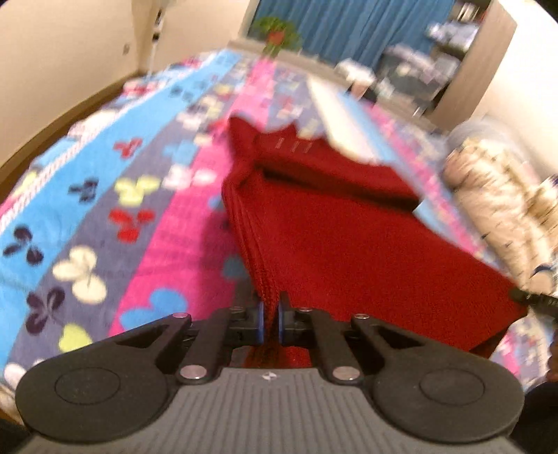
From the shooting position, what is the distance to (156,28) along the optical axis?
1330 millimetres

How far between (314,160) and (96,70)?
5.605 ft

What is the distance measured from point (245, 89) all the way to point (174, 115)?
41.0 cm

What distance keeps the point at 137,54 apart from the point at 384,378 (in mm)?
2371

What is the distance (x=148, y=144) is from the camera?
41.6 cm

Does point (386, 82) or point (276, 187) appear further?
point (386, 82)

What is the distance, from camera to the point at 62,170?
0.300 metres

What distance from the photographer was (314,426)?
1.68 inches

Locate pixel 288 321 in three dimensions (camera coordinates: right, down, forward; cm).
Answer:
(0.7, 3.5, 10.1)

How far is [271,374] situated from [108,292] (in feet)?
0.779

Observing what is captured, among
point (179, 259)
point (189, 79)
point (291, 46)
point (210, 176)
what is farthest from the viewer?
point (291, 46)

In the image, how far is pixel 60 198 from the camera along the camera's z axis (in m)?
0.270

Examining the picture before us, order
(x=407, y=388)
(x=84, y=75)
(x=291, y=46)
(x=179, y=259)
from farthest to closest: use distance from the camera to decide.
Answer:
(x=291, y=46) > (x=84, y=75) > (x=179, y=259) > (x=407, y=388)

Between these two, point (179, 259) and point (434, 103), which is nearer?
point (179, 259)

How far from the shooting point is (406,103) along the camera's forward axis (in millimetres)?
1937

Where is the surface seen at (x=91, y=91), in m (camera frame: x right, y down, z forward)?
(-1.207, -0.952, 1.230)

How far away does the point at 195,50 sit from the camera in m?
1.623

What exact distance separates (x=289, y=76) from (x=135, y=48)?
134.3 centimetres

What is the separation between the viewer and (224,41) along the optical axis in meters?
1.601

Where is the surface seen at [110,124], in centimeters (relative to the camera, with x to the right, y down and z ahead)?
(-32.7, -22.1, 41.8)

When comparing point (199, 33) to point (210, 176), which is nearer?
point (210, 176)

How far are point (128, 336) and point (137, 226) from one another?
25.5cm

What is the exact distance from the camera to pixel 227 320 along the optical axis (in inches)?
3.74
